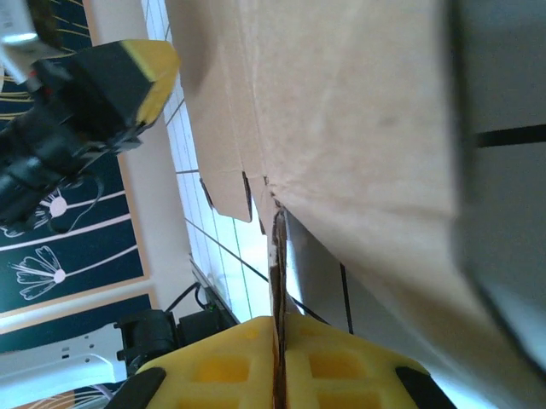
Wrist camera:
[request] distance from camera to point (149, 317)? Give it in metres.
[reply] 0.480 metres.
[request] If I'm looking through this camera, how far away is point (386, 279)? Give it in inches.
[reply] Maybe 5.3 inches.
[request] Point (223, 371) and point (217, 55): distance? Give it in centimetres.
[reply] 25.2 centimetres or so.
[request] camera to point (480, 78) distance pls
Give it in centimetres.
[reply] 8.4 centimetres from the camera.
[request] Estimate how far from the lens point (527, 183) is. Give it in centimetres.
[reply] Close to 8.0 centimetres.
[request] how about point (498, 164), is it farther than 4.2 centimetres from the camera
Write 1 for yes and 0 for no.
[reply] 1
